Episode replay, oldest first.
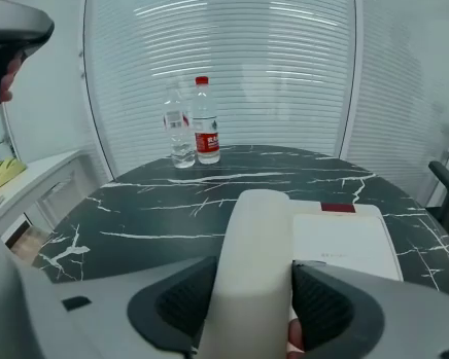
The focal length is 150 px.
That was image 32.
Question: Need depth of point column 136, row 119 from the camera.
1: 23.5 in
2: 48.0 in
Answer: 1

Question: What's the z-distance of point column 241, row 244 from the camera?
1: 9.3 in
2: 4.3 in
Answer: 2

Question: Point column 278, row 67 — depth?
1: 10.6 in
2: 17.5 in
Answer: 2

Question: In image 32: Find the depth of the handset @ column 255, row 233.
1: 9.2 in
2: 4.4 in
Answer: 2

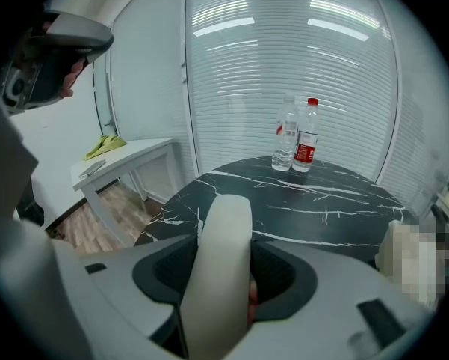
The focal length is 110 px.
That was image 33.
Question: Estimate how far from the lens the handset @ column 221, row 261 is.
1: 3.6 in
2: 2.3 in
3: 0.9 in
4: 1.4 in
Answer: 1

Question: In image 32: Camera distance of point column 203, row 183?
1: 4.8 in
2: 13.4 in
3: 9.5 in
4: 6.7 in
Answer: 2

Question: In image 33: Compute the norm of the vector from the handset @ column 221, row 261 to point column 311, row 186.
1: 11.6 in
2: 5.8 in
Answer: 1

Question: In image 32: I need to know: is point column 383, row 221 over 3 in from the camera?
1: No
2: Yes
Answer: 2

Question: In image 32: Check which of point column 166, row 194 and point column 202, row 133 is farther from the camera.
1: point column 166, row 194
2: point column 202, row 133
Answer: 2

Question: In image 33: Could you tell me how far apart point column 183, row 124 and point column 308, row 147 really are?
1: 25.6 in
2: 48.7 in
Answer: 1

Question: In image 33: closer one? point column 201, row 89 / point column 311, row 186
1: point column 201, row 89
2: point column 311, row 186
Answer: 2

